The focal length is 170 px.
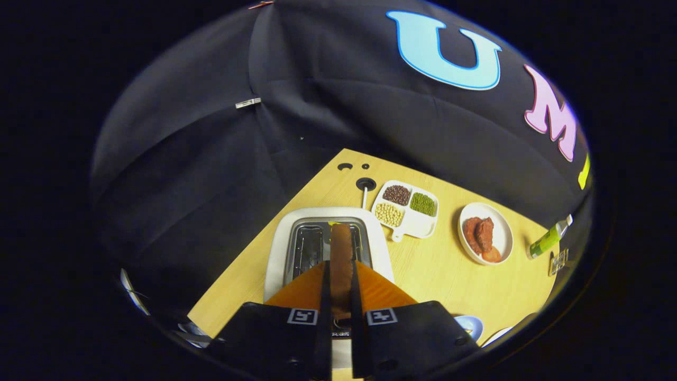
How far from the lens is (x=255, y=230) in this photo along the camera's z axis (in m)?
0.588

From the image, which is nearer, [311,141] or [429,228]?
[429,228]

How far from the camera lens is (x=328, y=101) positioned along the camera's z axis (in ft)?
1.641

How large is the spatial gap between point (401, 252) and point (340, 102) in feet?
1.725

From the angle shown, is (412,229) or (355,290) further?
(412,229)

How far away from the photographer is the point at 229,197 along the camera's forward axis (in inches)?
23.84

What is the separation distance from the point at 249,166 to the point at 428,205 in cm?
66.0

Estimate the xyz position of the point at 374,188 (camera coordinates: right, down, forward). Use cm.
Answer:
(8.4, -2.7, 45.7)

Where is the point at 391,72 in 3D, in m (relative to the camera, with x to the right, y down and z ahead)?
(0.131, -0.387, 0.333)

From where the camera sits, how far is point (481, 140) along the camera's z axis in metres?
0.353

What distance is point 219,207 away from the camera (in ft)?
1.904

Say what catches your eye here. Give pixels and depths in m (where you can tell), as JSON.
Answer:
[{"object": "toaster", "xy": [327, 243]}, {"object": "dish", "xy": [470, 325]}, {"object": "light wooden table", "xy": [439, 269], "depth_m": 0.293}]

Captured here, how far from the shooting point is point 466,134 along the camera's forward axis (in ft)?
1.213

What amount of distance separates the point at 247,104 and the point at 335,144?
393 millimetres

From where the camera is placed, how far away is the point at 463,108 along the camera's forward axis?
0.319 m

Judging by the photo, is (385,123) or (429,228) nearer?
(429,228)

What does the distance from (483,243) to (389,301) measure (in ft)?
1.237

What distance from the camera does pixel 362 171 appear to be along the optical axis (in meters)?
0.514
